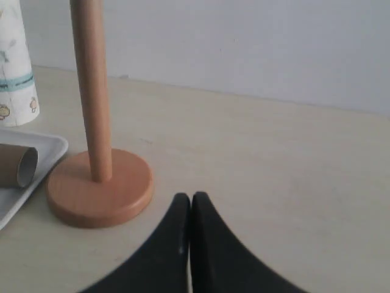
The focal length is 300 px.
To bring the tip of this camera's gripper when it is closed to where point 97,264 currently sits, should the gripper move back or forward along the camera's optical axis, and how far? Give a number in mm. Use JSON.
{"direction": "forward", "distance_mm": 173}

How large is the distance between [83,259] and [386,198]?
39.7 centimetres

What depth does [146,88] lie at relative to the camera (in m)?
0.66

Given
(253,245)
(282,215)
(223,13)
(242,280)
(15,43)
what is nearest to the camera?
(242,280)

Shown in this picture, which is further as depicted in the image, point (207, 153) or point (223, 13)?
point (223, 13)

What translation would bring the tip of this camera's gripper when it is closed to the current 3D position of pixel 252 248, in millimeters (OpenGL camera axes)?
(64, -92, -205)

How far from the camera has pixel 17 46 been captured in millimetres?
449

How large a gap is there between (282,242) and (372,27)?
460 millimetres

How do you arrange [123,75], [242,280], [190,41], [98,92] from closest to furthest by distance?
[242,280], [98,92], [190,41], [123,75]

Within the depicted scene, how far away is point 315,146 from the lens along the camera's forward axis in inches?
20.53

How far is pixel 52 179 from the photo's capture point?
365 mm

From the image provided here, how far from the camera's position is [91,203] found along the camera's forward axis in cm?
33.7

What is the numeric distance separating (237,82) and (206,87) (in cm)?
6.9

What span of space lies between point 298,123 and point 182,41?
0.951 feet

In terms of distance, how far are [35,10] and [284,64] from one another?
536 mm

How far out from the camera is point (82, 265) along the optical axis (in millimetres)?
292

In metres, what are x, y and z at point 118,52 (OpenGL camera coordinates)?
(-0.166, 0.179, -0.666)

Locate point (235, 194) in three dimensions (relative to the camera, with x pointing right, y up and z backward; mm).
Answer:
(56, -81, -396)

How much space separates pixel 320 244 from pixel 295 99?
0.40 m

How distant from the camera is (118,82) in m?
0.68

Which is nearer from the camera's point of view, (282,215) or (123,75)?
(282,215)

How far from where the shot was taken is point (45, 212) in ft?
1.13

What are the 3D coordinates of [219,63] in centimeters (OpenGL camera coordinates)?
(5.6, 15.0, -64.7)

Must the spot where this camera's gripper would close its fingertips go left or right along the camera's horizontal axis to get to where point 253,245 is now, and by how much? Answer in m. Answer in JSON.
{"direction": "right", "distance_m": 0.066}

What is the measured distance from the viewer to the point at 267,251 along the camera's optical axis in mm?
323

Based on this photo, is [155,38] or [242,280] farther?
[155,38]

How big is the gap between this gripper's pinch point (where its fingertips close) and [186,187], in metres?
0.28
